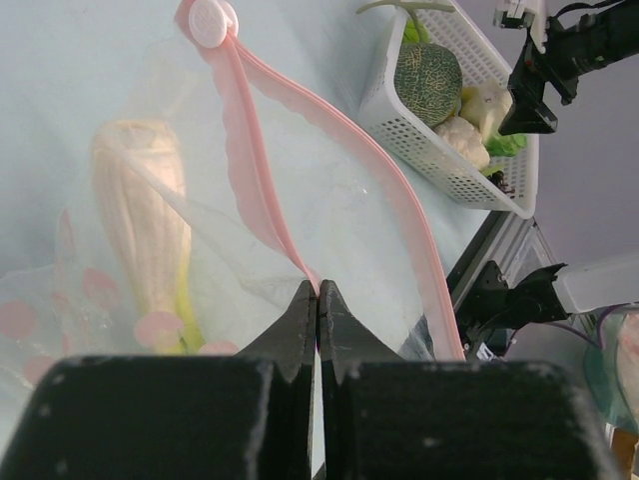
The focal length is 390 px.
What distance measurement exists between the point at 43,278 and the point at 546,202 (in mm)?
845

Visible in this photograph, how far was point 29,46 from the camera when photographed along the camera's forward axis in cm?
33.4

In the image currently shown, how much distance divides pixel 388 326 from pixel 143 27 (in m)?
0.456

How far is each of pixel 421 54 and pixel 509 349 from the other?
0.513 meters

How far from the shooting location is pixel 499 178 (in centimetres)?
62.3

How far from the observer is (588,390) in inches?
33.46

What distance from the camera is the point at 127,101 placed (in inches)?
14.77

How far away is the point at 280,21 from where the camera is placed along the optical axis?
0.509 meters

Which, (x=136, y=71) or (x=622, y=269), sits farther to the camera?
(x=622, y=269)

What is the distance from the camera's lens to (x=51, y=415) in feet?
0.103

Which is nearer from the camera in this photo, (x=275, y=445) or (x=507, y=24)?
(x=275, y=445)

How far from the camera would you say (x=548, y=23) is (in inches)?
17.84

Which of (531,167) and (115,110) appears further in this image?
(531,167)

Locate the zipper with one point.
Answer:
(262, 195)

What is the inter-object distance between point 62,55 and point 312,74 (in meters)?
0.289

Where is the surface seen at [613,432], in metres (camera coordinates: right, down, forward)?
(0.672, 0.437, 0.894)

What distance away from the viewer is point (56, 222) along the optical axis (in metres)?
0.323

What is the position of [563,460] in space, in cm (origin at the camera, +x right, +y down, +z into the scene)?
(1.8, 1.7, 2.9)
